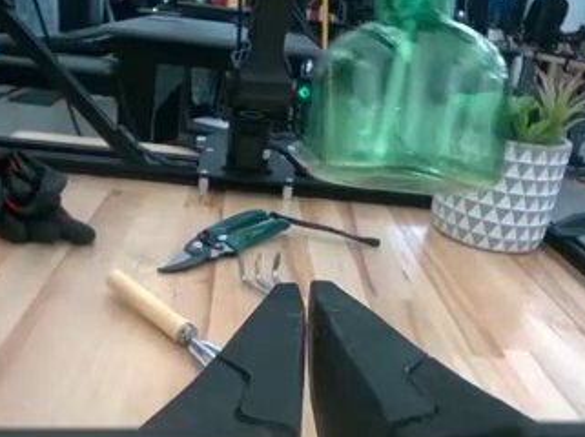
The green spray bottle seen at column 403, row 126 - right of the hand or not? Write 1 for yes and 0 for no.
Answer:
1
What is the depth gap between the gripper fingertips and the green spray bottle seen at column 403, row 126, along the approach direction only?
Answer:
approx. 14.1 cm
